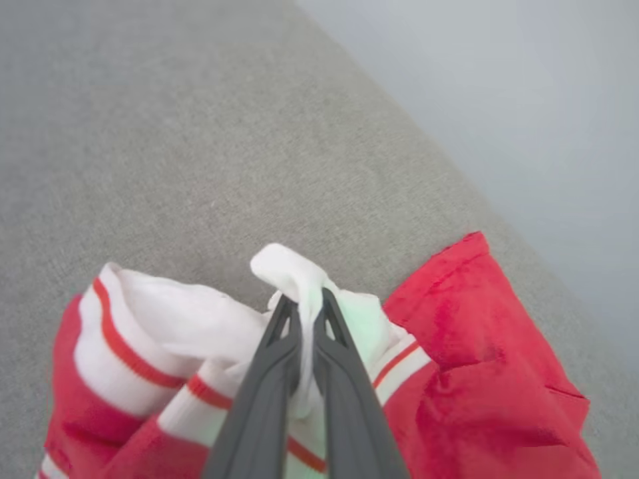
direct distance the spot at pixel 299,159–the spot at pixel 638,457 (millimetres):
300
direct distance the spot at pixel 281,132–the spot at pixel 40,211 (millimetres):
165
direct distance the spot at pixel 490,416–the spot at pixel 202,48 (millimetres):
333
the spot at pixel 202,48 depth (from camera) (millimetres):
277
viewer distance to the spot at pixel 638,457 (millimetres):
212
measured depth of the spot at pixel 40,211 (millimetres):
185
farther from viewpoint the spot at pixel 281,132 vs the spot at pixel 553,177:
spot at pixel 553,177
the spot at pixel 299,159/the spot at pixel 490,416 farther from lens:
spot at pixel 299,159
